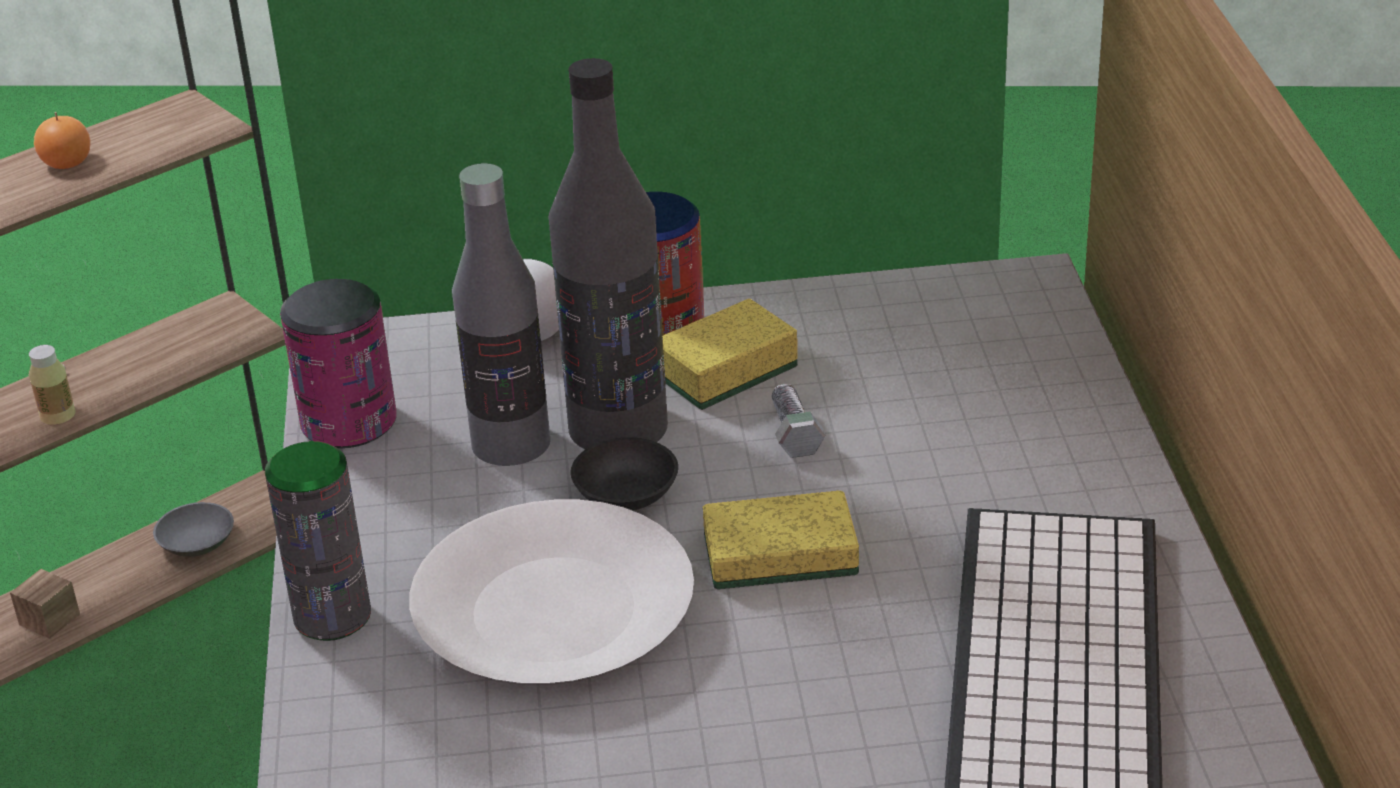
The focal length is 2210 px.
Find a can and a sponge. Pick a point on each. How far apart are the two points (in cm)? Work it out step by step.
Can: pixel (318, 540), depth ~ 143.3 cm
Sponge: pixel (728, 353), depth ~ 168.9 cm
Gap across the image ~ 29.8 cm
Depth gap = 168.9 - 143.3 = 25.6 cm
Straight-line distance = sqrt(gap across the image**2 + depth gap**2) = sqrt(29.8**2 + 25.6**2) = 39.3 cm
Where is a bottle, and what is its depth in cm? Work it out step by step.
Pixel: (606, 277)
Edge pixels: (552, 256), (656, 247)
Size in the image = sqrt((656 - 552)**2 + (256 - 247)**2) = 104 px
Actual size ~ 7.5 cm
Depth = focal length * actual size / size in the image = 2210 * 7.5 / 104 = 159.4 cm
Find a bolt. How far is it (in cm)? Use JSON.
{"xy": [796, 424], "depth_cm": 161.7}
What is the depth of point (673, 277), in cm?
171.5
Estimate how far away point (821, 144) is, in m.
2.10
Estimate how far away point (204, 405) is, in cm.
324.5
